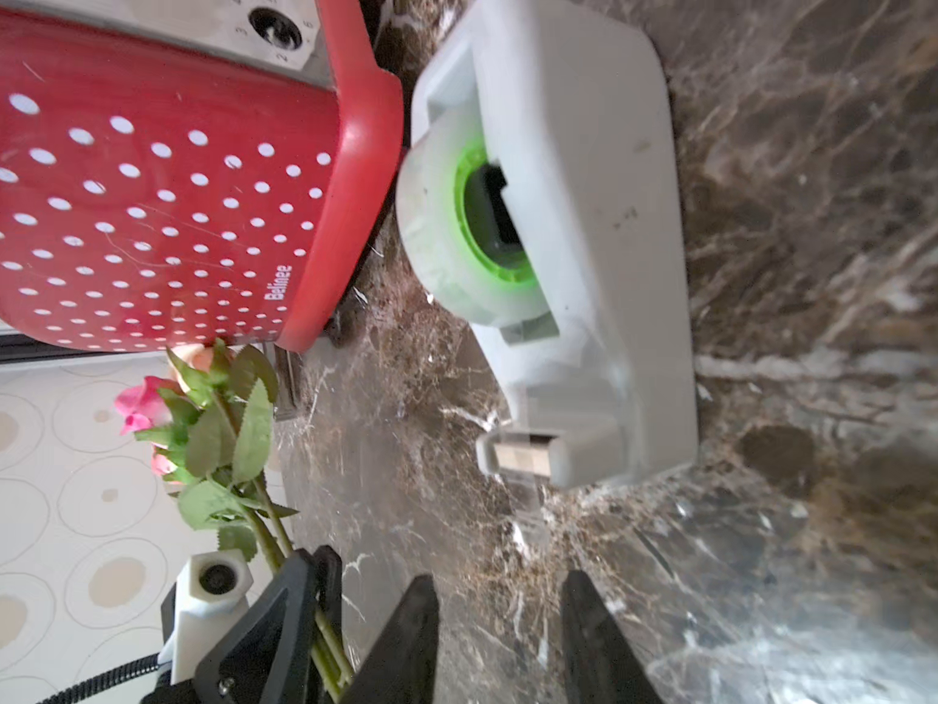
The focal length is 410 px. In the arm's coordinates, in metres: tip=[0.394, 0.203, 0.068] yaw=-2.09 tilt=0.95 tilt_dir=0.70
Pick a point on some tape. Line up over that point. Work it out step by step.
Tape: at (599, 250)
Spot straight below the gripper: (644, 514)
Offset right in the image ≈ 0.007 m (as if seen from straight overhead; perspective puts the point's pixel left of the landing spot)
Offset up in the image ≈ 0.073 m
Image right, in the arm's axes = (cos(yaw), sin(yaw)) = (cos(-2.09), sin(-2.09)) = (-0.496, -0.868)
Image up, in the arm's axes = (-sin(yaw), cos(yaw)) = (0.868, -0.496)
Move = offset right · image right + offset up · image up = 0.007 · (-0.496, -0.868) + 0.073 · (0.868, -0.496) = (0.060, -0.042) m
Target = tip + move = (0.394, 0.203) + (0.060, -0.042) = (0.454, 0.161) m
Length of the move = √(0.060² + (-0.042)²) = 0.073 m
Lined up before the move (within 0.02 m)? 0.073 ≥ 0.02, so no
